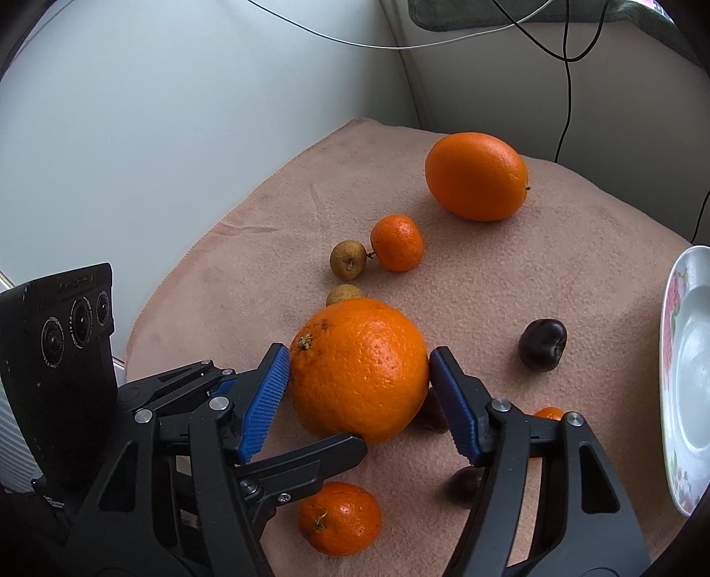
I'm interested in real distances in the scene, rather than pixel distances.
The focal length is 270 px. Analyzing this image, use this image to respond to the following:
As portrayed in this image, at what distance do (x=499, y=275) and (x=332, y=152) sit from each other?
0.249 m

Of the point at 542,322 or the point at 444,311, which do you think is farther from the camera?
the point at 444,311

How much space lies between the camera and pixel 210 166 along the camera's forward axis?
25.5 centimetres

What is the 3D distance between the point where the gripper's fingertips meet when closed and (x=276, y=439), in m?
0.080

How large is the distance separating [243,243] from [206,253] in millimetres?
55

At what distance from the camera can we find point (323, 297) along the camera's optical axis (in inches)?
7.56

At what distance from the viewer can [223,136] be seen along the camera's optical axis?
24.7cm

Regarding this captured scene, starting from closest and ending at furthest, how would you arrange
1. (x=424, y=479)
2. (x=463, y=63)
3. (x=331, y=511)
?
(x=331, y=511)
(x=424, y=479)
(x=463, y=63)

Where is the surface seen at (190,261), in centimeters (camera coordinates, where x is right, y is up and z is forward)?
(-19.4, 2.2, 27.6)

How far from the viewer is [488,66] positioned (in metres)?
0.251

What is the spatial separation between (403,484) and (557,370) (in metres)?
0.100

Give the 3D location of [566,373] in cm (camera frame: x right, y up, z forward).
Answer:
(11.2, -5.0, 10.8)

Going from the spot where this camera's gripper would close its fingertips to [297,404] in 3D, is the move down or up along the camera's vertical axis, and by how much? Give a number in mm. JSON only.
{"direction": "down", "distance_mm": 18}

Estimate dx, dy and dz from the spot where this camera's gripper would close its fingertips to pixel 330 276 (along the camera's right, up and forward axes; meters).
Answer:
(-0.020, 0.040, 0.071)

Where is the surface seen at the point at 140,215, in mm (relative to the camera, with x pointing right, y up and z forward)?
(-232, 69, 220)

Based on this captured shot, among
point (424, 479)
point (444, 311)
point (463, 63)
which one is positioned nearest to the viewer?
point (424, 479)

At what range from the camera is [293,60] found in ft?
0.808

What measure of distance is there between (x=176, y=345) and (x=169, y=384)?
0.107 m

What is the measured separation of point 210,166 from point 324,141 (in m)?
0.154

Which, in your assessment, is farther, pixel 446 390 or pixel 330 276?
pixel 330 276

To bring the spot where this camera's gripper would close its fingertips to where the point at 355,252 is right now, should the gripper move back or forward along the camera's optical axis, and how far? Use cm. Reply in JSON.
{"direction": "forward", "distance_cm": 5.2}

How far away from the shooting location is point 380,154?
0.275 meters

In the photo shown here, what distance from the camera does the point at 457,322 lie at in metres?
0.149

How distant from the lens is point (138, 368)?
8.69 inches

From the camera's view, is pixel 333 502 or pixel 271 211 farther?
pixel 271 211

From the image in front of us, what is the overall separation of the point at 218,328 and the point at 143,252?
14.5cm

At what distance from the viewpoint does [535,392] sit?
0.111 m
